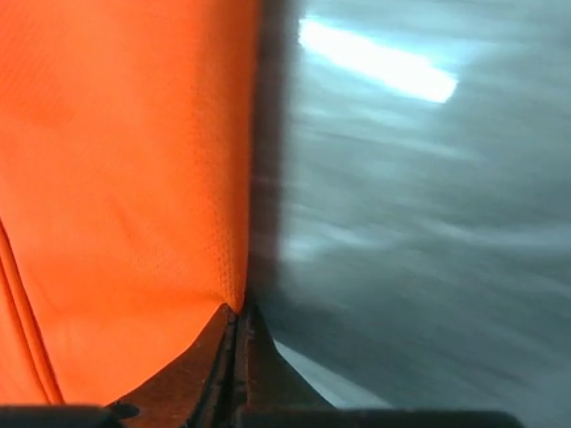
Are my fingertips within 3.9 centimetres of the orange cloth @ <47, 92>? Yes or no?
no

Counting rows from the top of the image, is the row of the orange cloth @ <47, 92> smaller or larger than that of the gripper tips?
smaller

